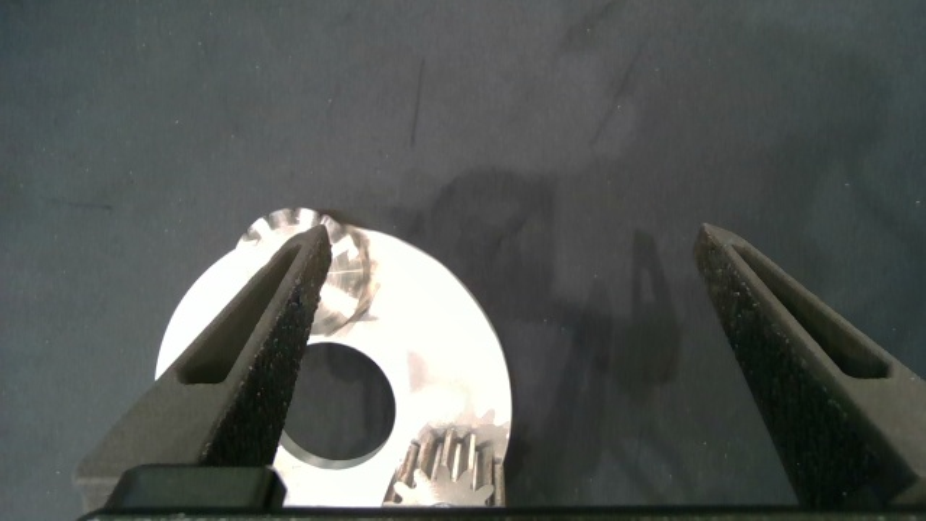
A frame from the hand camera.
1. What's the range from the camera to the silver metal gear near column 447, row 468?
16.2 cm
